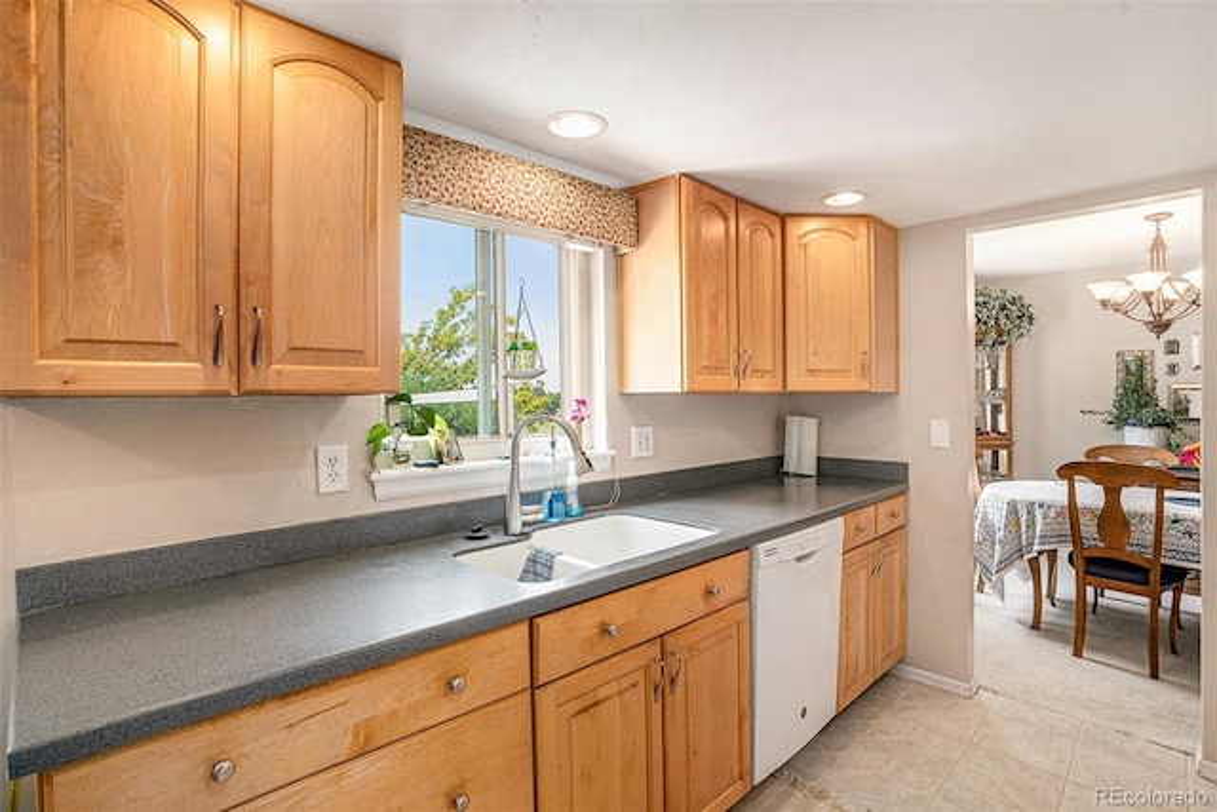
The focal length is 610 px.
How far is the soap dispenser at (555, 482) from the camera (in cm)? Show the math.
Edges: (552, 431), (554, 522)
Real size: about 29.5 cm
Apparent size = sqrt((554 - 552)^2 + (522 - 431)^2) = 91 px
Depth = focal length * real size / apparent size = 610 * 29.5 / 91 = 197.7 cm
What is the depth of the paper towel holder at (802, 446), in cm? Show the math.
Edges: (802, 415), (799, 476)
Real size: about 30.1 cm
Apparent size = sqrt((802 - 799)^2 + (476 - 415)^2) = 61 px
Depth = focal length * real size / apparent size = 610 * 30.1 / 61 = 301.0 cm
